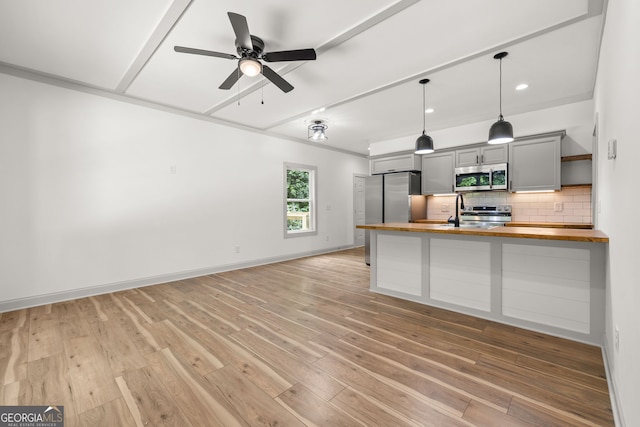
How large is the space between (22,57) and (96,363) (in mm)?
3395

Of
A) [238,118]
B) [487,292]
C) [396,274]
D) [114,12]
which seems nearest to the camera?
[114,12]

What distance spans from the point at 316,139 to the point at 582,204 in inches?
179

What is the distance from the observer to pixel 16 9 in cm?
228

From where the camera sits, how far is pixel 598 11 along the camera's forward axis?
223 centimetres

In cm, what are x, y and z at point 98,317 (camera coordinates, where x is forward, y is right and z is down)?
(302, -246, 116)

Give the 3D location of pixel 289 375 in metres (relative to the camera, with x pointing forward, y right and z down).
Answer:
(1.96, -0.22, 1.17)

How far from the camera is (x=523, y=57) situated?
2.96 metres

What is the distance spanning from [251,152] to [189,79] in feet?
6.99

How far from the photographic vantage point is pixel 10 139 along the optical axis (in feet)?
10.6

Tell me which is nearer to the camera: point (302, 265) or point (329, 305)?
point (329, 305)

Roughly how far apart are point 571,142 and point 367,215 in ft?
11.9

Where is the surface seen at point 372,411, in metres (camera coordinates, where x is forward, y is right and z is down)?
(1.60, 0.31, 1.17)

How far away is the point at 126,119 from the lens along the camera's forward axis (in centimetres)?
405

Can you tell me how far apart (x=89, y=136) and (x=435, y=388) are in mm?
4908

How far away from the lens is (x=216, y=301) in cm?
350

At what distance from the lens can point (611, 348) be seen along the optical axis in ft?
6.23

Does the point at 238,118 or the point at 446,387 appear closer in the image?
the point at 446,387

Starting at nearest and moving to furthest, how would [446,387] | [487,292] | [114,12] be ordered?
[446,387] → [114,12] → [487,292]

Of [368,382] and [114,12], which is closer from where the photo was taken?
[368,382]

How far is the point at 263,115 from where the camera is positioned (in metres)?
4.88

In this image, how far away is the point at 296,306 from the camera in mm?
3312

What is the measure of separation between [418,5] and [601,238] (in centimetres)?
230
